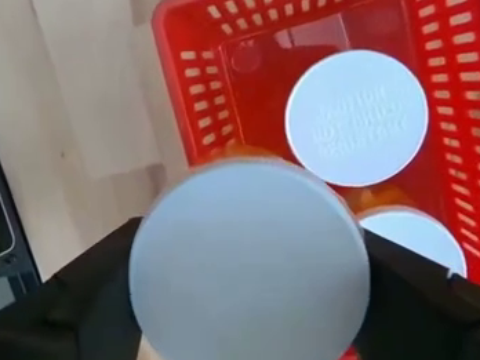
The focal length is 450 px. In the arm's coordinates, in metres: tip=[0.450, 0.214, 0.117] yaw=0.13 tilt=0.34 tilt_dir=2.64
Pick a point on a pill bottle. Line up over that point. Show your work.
Pill bottle: at (251, 275)
Going straight down, the gripper lands at: (243, 234)
Error right in the picture ≈ 0.007 m
Error up in the picture ≈ 0.001 m
Picture right, in the arm's axes = (cos(yaw), sin(yaw)) = (cos(0.13), sin(0.13)) = (0.992, 0.130)
Picture up, in the arm's axes = (-sin(yaw), cos(yaw)) = (-0.130, 0.992)
Move = error right × picture right + error up × picture up = 0.007 × (0.992, 0.130) + 0.001 × (-0.130, 0.992) = (0.007, 0.002) m
Goal = tip + move = (0.450, 0.214) + (0.007, 0.002) = (0.457, 0.216) m
Length of the move = √(0.007² + 0.002²) = 0.007 m
Lined up already (within 0.02 m)? 0.007 < 0.02, so yes
